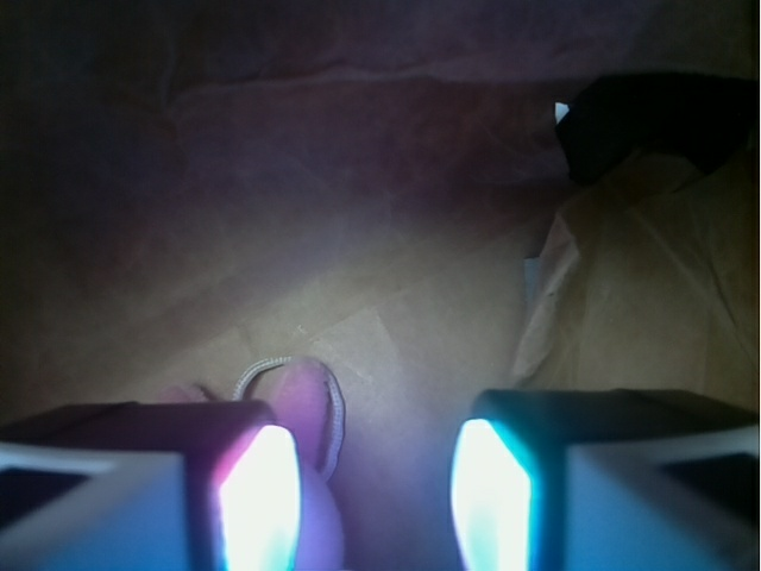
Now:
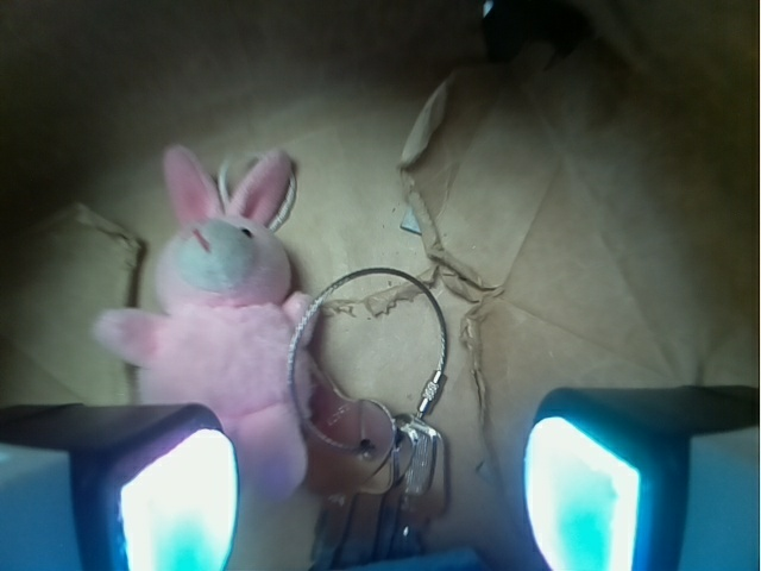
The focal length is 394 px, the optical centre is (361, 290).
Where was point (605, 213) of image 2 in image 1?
out of view
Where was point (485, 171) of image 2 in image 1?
[615, 352]
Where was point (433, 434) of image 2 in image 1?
out of view
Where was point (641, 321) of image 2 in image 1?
out of view
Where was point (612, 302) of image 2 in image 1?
out of view
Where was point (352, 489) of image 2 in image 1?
out of view
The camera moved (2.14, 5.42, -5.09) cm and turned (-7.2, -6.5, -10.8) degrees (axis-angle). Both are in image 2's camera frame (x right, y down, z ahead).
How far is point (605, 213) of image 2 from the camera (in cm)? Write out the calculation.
In image 1: out of view, so can't triangulate
Depth ≈ 11.9 cm
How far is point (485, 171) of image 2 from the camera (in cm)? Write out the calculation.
In image 1: (615, 352)
Lens distortion: too large to triangulate
Depth ≈ 13.0 cm
